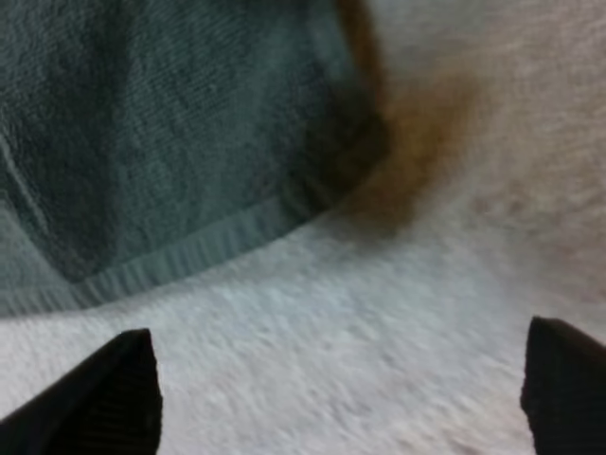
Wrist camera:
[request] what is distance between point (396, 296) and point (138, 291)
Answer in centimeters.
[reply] 10.7 centimeters
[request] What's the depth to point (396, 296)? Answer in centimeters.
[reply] 18.4 centimeters
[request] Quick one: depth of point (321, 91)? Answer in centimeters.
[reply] 17.4 centimeters
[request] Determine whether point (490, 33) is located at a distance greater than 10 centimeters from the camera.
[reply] Yes
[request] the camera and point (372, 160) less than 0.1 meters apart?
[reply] No
